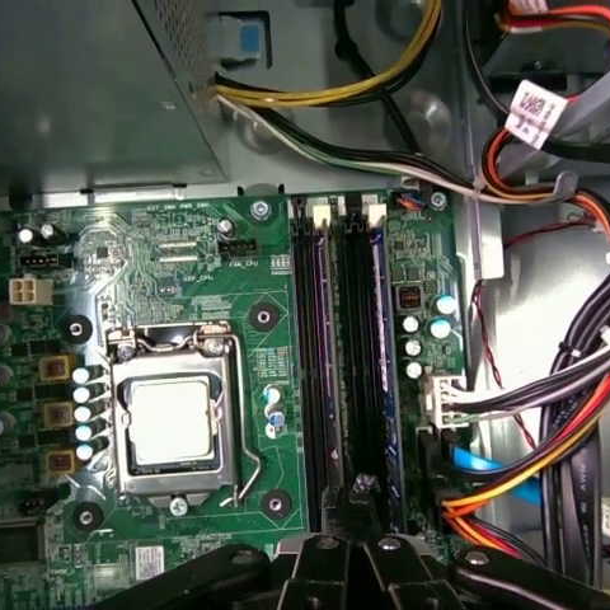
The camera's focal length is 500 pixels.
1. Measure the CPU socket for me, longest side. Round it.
I'd say 0.07 meters.
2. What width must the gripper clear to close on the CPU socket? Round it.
Probably around 0.05 meters.
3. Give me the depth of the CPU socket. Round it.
0.20 meters.
